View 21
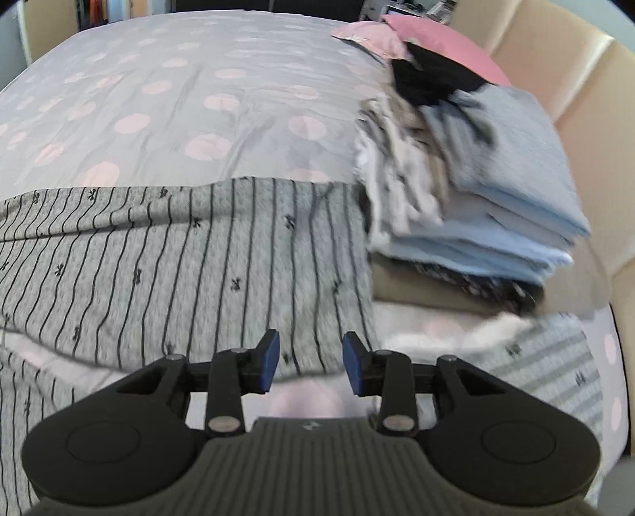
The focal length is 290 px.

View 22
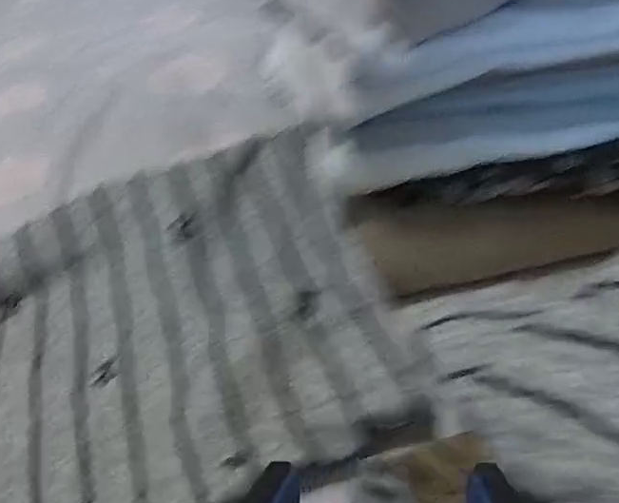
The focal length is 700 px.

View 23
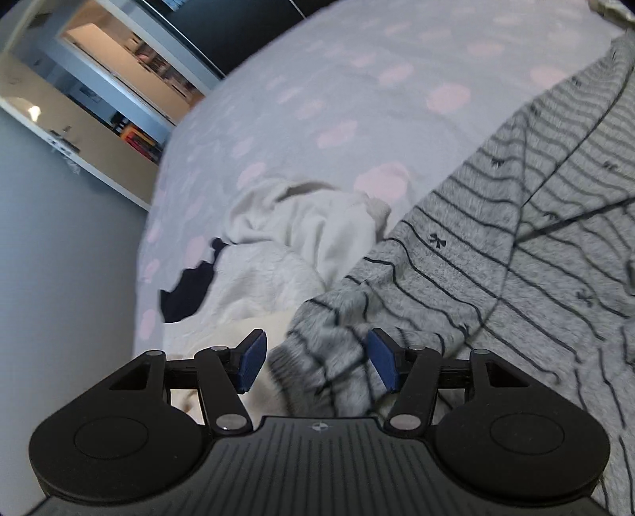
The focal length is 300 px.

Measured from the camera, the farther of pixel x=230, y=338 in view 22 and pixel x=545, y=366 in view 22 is pixel x=230, y=338 in view 22.
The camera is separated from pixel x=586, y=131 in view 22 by 32.7 centimetres.
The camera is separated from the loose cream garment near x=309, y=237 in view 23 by 30.3 centimetres.
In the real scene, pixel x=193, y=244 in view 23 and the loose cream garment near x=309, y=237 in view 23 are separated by 31.8 centimetres, point to point.
